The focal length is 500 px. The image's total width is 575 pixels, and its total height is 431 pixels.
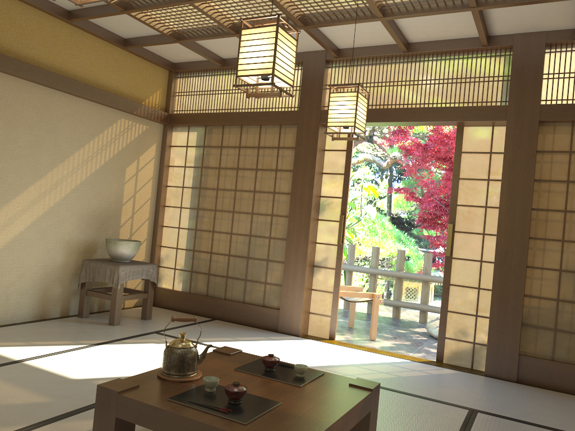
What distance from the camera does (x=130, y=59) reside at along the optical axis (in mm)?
5603

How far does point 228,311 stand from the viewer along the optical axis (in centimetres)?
560

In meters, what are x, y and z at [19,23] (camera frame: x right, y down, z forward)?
(-2.38, -1.71, 4.44)

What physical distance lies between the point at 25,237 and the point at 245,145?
8.01ft

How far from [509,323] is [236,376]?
2.74 meters

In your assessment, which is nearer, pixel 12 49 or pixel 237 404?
pixel 237 404

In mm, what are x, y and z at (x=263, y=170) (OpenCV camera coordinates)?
(-273, -504, 5557)

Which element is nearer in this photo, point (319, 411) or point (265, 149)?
point (319, 411)

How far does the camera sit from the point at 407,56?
487cm

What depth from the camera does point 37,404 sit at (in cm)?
279

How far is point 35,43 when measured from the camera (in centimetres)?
458

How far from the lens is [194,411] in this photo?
2.04m

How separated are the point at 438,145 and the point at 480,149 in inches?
94.1

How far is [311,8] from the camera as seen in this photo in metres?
4.23

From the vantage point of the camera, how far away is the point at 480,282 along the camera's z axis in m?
4.55

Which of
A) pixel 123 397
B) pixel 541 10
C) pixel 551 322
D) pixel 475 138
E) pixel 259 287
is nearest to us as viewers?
pixel 123 397

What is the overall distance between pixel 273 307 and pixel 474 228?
2.23 metres

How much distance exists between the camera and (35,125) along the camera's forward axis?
465cm

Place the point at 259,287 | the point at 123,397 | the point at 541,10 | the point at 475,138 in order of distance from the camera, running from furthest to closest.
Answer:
1. the point at 259,287
2. the point at 475,138
3. the point at 541,10
4. the point at 123,397

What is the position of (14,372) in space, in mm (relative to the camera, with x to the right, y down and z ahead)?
(-1794, 1034, 3270)

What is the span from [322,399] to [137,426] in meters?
1.04

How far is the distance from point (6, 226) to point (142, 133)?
6.33 ft

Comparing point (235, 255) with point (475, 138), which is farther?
point (235, 255)
